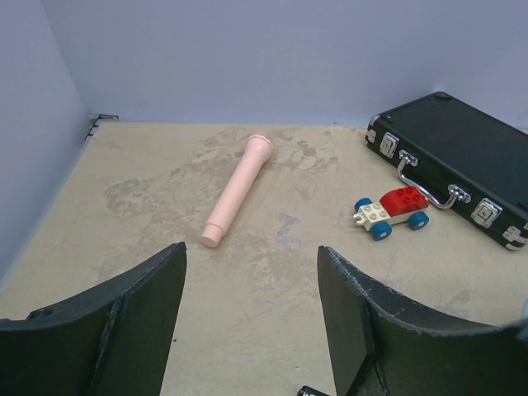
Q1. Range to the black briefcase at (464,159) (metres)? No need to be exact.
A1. 0.49 m

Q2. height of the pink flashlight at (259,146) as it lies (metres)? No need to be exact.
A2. 0.04 m

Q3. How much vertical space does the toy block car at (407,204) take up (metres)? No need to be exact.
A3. 0.05 m

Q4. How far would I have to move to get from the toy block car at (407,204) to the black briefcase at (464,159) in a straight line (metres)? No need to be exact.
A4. 0.14 m

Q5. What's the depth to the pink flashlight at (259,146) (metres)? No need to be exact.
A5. 0.52 m

